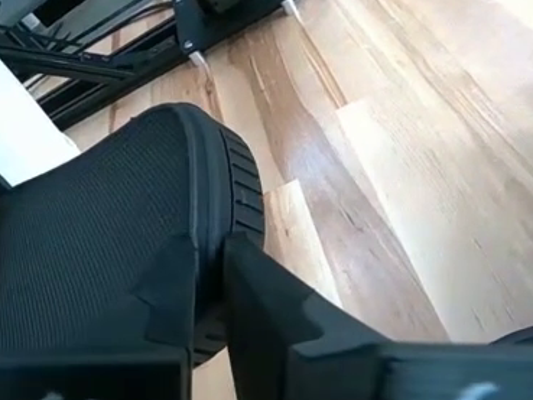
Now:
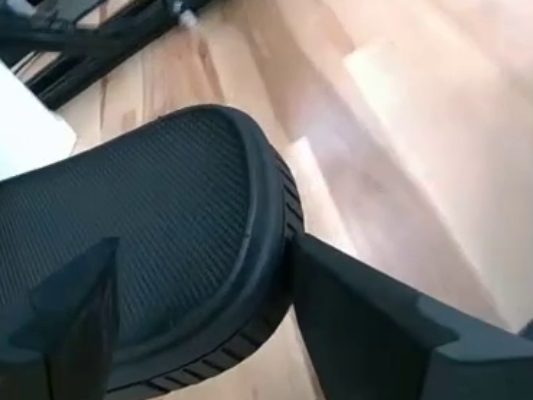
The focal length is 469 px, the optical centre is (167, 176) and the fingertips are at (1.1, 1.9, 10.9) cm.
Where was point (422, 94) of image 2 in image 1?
[403, 150]
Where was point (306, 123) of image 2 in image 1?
[300, 166]
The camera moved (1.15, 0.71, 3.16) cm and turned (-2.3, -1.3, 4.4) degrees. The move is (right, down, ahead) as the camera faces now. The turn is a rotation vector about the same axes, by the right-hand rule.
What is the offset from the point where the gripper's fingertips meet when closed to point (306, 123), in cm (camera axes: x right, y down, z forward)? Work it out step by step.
Match in image 1: (300, 166)
Lens distortion: small, but the shift is too small to rely on once the turn is undone
Depth ≈ 31.7 cm
Right of the camera = (x − centre x) × depth ÷ focal length = (306 − 167) × 31.7 ÷ 469 = 9.4 cm
Down from the camera = (y − centre y) × depth ÷ focal length = (123 − 176) × 31.7 ÷ 469 = -3.6 cm
From the fingertips = (right, down, depth) − fingertips = (9.4, -3.6, 31.7) − (1.1, 1.9, 10.9) = (8.3, -5.5, 20.8) cm
If I closed now, would that point be between the fingertips? no
